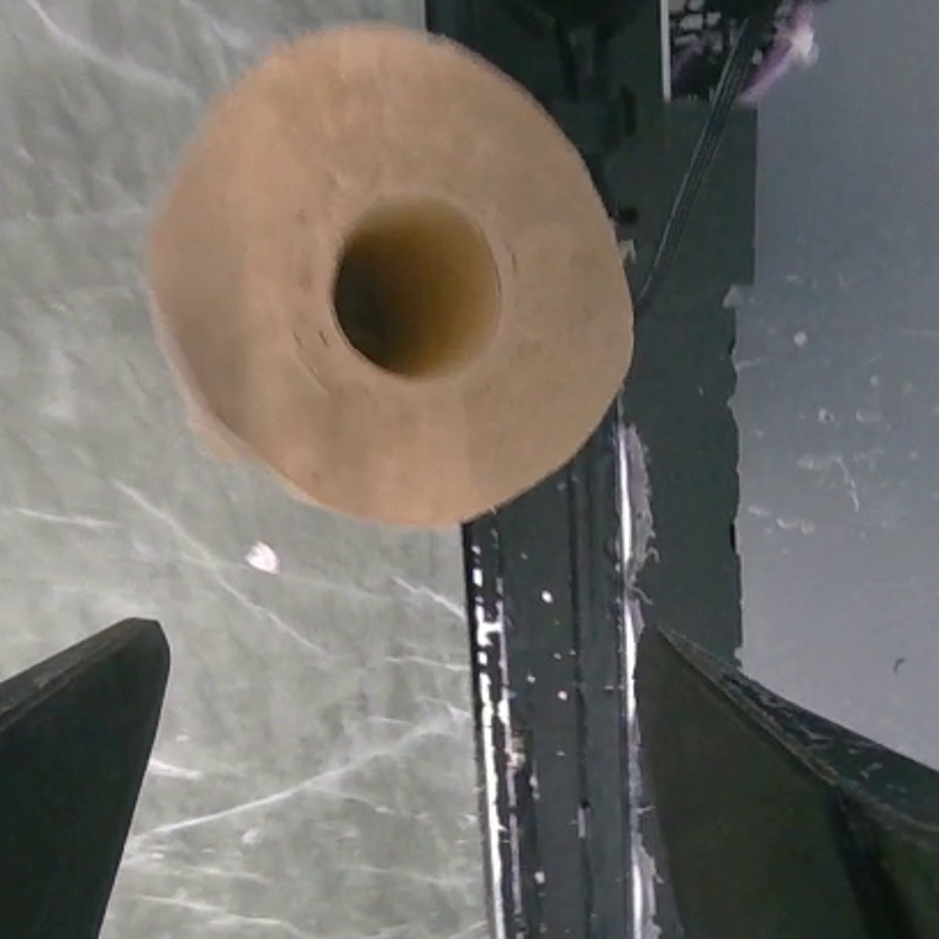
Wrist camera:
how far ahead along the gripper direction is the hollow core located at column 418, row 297 0.117 m along the approach axis.
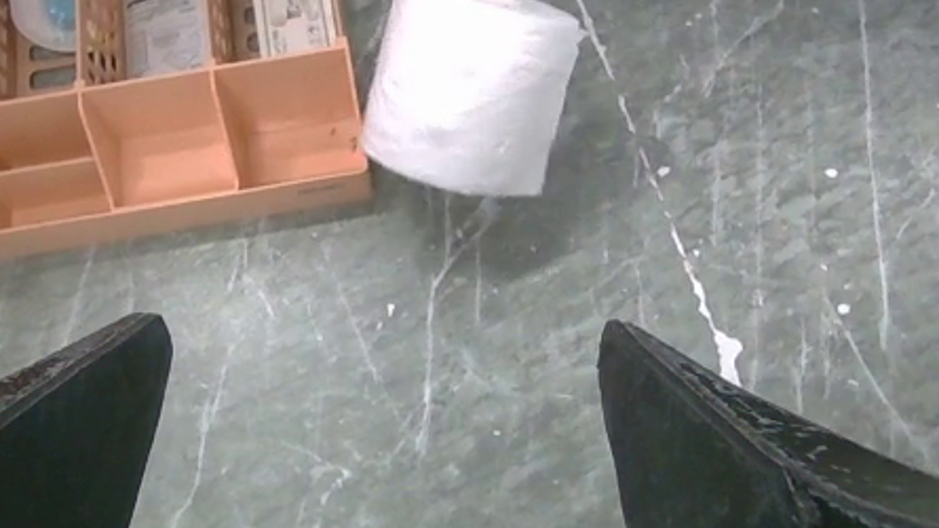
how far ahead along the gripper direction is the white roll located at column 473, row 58 0.256 m along the approach axis.
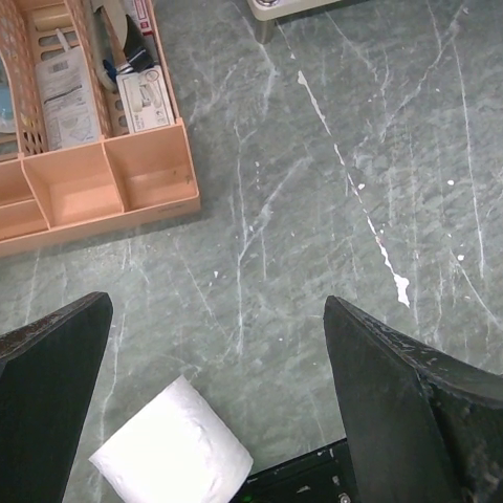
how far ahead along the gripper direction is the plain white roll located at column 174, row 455 0.006 m along the approach axis.
